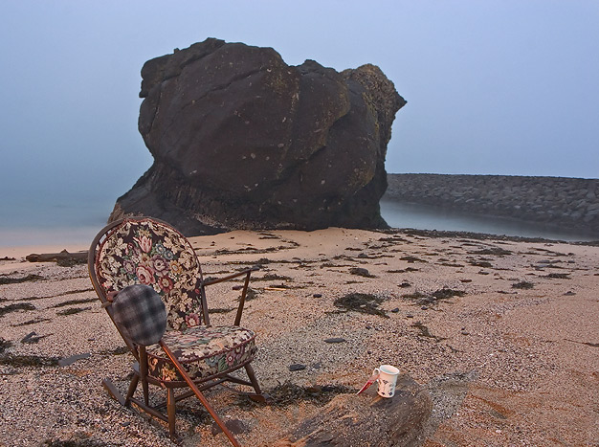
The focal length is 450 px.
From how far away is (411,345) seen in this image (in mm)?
3686

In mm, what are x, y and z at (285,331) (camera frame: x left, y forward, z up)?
(122, 3973, -947)

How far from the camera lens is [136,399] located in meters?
2.64

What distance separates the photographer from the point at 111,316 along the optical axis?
7.81ft

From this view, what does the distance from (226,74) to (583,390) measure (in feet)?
30.9

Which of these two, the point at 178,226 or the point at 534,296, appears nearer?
the point at 534,296

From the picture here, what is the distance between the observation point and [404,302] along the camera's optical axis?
4.98 m

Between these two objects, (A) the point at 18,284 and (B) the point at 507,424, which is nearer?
(B) the point at 507,424

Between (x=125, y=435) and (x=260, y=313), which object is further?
(x=260, y=313)

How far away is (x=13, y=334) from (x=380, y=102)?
12144 millimetres

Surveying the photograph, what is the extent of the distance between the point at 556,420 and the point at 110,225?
286 cm

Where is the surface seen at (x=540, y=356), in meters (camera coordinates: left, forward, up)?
(-1.86, 3.50, -1.03)

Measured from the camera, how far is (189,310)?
3051 mm

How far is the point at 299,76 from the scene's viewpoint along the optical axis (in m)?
10.8

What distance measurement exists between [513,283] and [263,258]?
3826 millimetres

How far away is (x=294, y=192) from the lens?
10969 millimetres

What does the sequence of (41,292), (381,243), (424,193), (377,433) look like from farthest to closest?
1. (424,193)
2. (381,243)
3. (41,292)
4. (377,433)

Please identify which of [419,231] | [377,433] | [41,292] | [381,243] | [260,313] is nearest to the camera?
[377,433]

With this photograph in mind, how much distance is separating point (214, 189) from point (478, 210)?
77.6ft

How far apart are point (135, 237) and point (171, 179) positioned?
8846 mm

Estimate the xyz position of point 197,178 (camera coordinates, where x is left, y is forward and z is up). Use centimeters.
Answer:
(235, 1045, 104)

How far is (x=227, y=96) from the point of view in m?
10.2

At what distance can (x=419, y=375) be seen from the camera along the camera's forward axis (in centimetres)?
316
